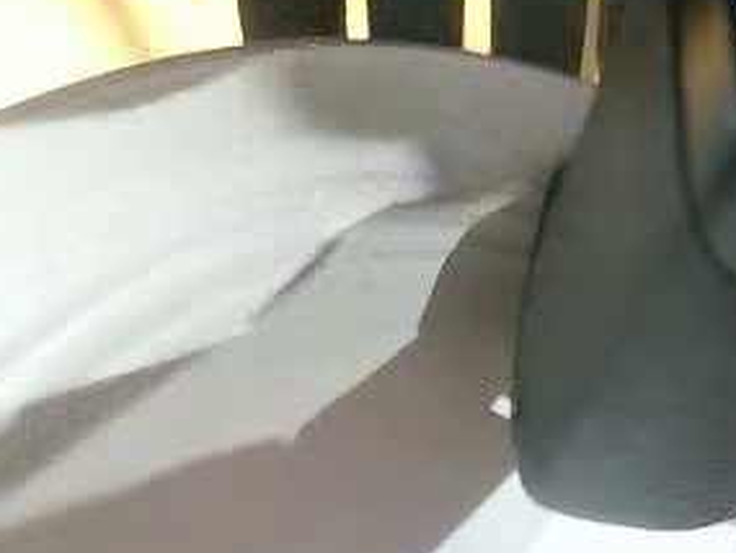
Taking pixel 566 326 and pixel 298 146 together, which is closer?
pixel 566 326

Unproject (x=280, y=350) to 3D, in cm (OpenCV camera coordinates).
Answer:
(-1.2, 1.0, 11.7)

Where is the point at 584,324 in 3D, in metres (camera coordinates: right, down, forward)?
(0.020, 0.005, 0.071)

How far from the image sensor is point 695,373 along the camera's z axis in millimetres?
63

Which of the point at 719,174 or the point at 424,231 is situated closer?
the point at 719,174

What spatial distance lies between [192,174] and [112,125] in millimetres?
11

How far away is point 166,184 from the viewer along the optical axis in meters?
0.104

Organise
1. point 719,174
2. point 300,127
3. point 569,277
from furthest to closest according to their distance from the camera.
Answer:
point 300,127
point 569,277
point 719,174

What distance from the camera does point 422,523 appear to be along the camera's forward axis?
116 mm

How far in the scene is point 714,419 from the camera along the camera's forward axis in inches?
2.64

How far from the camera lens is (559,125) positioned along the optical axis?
9.6 centimetres

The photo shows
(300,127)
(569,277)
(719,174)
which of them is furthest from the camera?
(300,127)

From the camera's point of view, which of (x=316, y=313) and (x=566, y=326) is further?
(x=316, y=313)

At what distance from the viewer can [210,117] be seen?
0.100 m

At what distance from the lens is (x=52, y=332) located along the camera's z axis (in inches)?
4.33

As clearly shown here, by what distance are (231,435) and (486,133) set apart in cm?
5.5

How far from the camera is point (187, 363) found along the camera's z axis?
0.116 metres

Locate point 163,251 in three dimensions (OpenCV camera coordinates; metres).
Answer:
(-0.026, -0.003, 0.109)

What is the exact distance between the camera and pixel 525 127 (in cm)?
9.8

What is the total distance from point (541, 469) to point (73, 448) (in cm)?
6.2

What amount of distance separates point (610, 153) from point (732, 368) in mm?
20

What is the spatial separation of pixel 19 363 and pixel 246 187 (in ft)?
0.116

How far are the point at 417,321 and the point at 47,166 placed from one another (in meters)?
0.051
